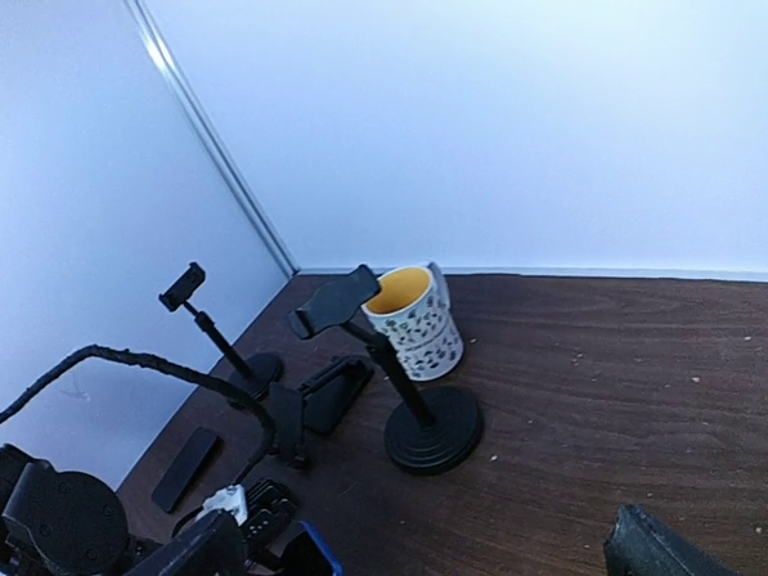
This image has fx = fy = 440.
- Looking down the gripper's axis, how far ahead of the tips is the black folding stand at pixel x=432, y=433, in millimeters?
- around 296 millimeters
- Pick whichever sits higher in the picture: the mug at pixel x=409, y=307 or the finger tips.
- the mug at pixel x=409, y=307
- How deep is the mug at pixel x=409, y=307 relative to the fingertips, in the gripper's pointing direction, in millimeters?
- around 360 millimeters
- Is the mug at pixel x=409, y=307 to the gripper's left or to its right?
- left
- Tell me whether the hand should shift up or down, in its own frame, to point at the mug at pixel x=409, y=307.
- down
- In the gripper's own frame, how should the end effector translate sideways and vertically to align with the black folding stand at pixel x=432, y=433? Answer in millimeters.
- right: 13 millimeters, down: 219 millimeters
